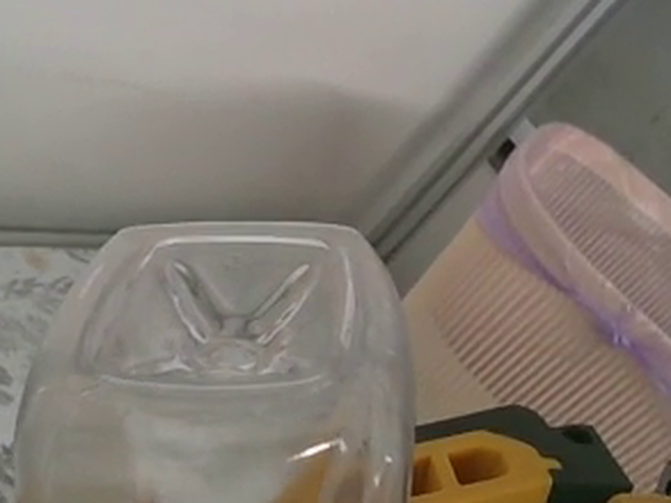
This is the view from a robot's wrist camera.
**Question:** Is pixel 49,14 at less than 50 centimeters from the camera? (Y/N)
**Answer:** N

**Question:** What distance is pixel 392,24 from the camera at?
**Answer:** 81.1 centimeters

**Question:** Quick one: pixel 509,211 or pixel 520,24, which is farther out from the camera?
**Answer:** pixel 520,24

